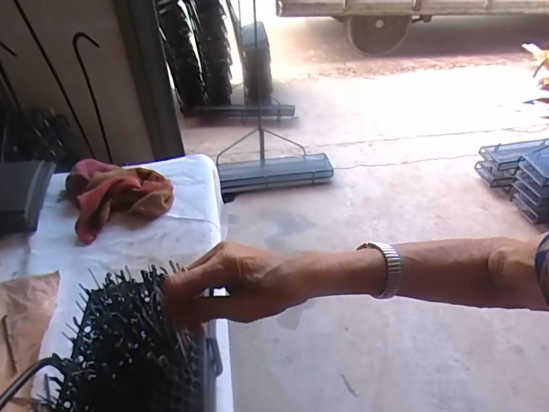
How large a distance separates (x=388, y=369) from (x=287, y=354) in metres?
0.311

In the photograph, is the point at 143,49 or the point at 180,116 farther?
the point at 180,116

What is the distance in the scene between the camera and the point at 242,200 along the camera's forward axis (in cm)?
174.4

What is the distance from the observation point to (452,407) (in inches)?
39.70

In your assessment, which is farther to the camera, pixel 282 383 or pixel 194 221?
pixel 282 383

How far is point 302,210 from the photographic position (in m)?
1.662

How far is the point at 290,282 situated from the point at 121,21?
1269mm

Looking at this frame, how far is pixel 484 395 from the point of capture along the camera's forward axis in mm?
1034

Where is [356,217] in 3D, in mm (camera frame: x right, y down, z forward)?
(361, 51, 1632)

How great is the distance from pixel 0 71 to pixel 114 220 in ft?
1.953

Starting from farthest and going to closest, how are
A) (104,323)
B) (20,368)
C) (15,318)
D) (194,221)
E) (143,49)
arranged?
(143,49) > (194,221) > (15,318) > (20,368) > (104,323)

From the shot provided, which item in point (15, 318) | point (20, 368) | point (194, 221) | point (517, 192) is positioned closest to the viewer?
point (20, 368)

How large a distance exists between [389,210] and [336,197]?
0.246 meters

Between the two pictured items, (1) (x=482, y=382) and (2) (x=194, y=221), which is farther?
(1) (x=482, y=382)

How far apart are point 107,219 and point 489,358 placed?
3.727 feet

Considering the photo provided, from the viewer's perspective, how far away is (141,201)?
0.671m

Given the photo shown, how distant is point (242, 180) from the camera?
1.780 meters

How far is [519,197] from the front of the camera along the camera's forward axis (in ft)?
5.458

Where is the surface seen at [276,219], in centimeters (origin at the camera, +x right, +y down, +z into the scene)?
(0.9, 6.2, 167.7)

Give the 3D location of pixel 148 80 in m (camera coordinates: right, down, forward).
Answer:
(-0.480, -0.480, 1.416)

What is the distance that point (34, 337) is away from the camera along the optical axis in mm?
485

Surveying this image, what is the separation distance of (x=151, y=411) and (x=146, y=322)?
3.20 inches

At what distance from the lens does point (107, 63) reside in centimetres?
132.0
